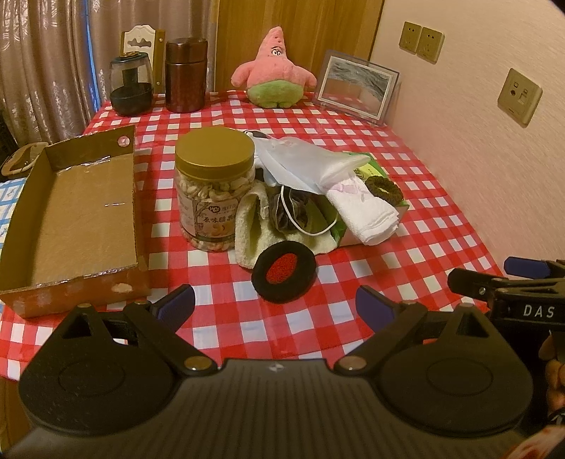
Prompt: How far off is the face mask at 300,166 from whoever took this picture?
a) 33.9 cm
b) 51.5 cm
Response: a) 33.9 cm

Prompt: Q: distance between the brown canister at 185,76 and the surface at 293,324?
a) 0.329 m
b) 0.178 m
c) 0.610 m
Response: c) 0.610 m

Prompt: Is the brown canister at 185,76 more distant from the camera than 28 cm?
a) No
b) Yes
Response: b) Yes

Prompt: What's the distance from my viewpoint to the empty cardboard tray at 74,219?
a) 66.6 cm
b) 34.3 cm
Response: b) 34.3 cm

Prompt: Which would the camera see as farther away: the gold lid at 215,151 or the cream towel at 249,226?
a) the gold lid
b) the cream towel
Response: b) the cream towel

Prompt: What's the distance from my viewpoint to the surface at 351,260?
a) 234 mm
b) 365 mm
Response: b) 365 mm

